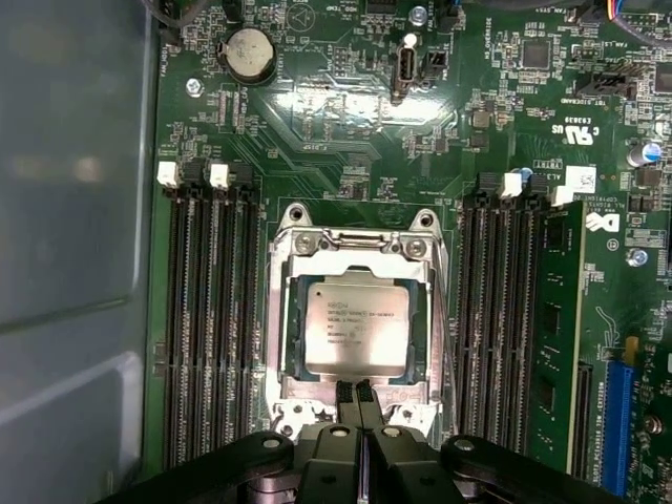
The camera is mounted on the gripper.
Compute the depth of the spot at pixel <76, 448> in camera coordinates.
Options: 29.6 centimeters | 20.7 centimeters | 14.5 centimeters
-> 14.5 centimeters
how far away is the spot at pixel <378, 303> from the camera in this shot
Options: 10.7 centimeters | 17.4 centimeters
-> 17.4 centimeters
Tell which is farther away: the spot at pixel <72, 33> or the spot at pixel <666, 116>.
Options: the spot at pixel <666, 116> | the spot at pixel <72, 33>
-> the spot at pixel <666, 116>
